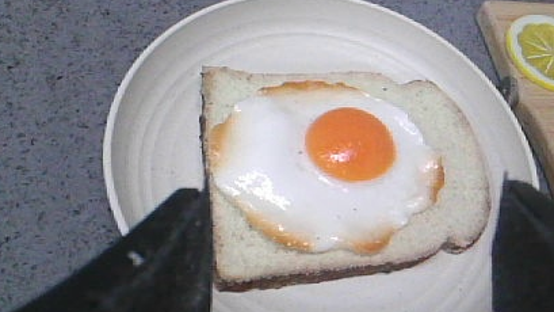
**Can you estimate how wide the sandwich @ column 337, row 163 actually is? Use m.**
~0.134 meters

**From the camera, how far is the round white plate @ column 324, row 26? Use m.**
~0.369 meters

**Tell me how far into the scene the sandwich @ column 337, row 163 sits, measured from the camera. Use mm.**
~296 millimeters

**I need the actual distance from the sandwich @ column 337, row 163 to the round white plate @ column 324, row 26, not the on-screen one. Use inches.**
~3.9 inches

